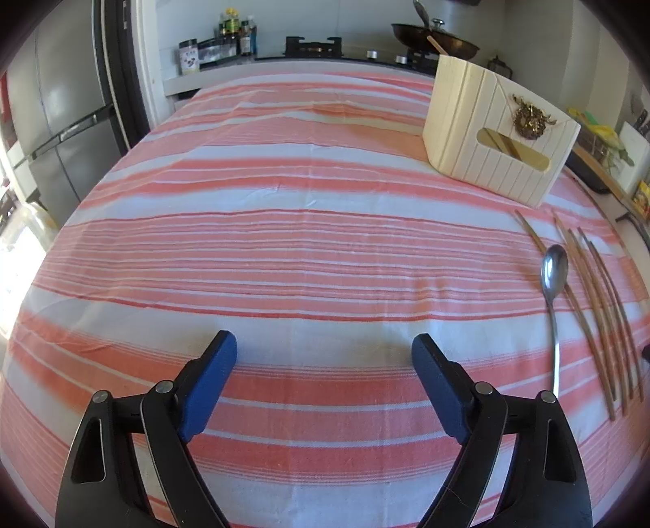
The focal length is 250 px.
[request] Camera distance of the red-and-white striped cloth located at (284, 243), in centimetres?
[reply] around 15.5cm
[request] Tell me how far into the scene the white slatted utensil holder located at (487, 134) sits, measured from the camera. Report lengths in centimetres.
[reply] around 17.2cm
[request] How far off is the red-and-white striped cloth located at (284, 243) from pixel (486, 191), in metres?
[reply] around 0.219m
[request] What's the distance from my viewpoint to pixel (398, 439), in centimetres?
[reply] around 8.9cm
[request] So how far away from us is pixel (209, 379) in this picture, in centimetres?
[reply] around 8.0cm
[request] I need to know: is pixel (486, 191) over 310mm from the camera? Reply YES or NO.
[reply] NO
